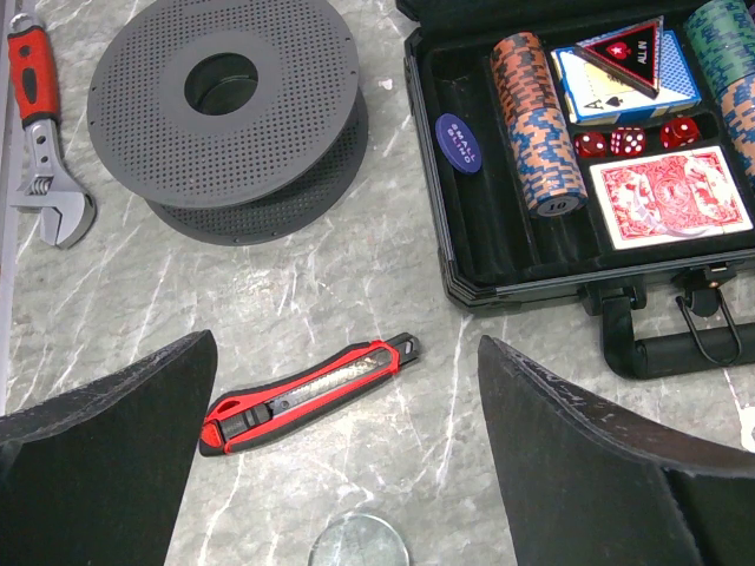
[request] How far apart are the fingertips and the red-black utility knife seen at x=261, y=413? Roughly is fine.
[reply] about 0.21 meters
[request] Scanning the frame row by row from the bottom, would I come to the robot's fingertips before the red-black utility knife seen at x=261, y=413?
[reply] no
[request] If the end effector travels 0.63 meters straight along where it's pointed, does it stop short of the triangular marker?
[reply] no
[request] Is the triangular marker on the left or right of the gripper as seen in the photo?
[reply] right
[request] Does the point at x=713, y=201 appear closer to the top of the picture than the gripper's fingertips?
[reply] yes
